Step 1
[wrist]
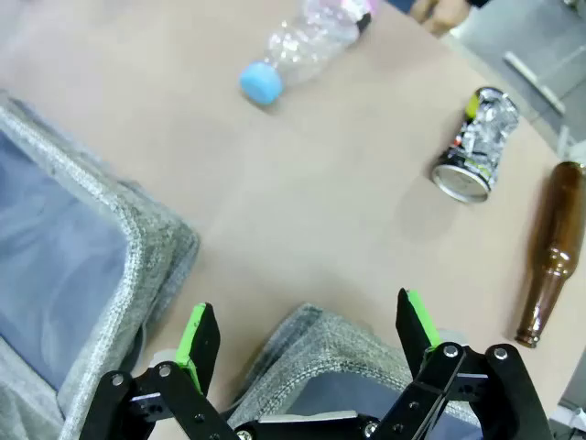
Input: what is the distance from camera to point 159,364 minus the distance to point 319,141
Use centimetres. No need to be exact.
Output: -14 centimeters.
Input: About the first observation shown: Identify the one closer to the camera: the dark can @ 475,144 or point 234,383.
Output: Point 234,383.
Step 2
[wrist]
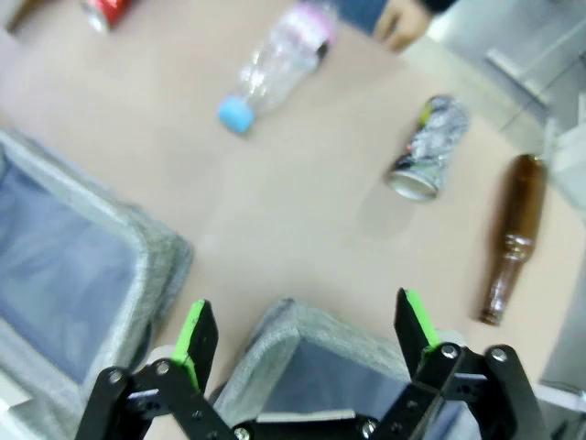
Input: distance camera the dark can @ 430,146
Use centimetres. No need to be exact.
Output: 31 centimeters.
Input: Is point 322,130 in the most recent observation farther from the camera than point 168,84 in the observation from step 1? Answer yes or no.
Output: Yes.
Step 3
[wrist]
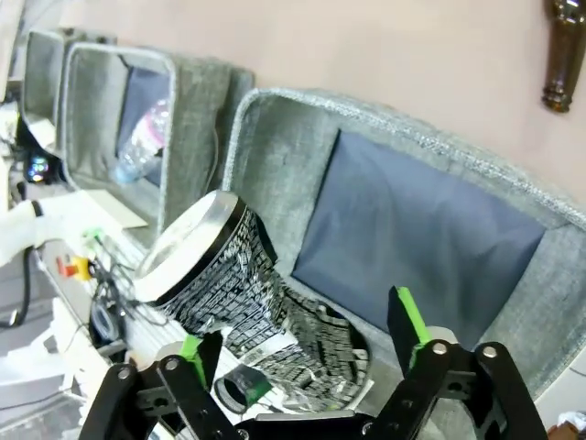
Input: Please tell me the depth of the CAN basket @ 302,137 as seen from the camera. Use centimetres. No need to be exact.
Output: 27 centimeters.
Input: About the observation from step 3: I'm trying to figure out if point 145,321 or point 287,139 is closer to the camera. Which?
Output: Point 287,139.
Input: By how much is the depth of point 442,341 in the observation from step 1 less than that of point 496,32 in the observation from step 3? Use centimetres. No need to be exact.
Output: 10 centimeters.
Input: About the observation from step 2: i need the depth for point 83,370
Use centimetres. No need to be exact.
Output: 25 centimeters.
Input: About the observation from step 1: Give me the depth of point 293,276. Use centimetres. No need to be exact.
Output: 22 centimeters.
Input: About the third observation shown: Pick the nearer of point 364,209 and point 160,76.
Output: Point 364,209.
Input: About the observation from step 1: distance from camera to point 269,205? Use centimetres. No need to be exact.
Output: 23 centimeters.
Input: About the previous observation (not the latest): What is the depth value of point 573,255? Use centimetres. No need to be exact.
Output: 32 centimeters.
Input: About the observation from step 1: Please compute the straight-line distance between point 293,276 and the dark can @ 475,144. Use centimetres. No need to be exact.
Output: 18 centimeters.
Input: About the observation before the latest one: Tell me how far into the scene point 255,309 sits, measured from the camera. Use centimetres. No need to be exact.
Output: 28 centimeters.
